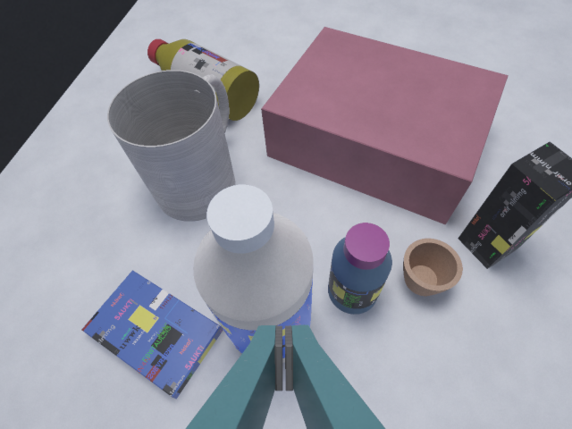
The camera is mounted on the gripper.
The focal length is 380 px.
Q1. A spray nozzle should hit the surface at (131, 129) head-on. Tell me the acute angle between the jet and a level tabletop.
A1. ~1 degree.

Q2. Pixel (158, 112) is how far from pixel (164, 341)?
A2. ~20.8cm.

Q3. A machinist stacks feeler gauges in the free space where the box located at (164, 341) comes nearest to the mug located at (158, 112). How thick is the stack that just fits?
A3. ~6.5cm.

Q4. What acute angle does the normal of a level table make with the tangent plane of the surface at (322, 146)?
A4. ~0 degrees.

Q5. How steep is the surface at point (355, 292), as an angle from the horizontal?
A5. ~90 degrees.

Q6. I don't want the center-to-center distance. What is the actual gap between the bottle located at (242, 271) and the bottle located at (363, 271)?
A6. ~2.2cm.

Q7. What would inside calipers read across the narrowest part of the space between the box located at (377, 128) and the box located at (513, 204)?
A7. ~1.7cm.

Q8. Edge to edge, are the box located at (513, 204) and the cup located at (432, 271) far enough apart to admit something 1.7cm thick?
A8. Yes.

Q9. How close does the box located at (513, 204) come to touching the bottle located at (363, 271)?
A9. ~9.1cm.

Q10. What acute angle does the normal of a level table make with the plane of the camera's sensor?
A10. ~58 degrees.

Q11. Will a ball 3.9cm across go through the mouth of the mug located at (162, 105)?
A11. Yes.

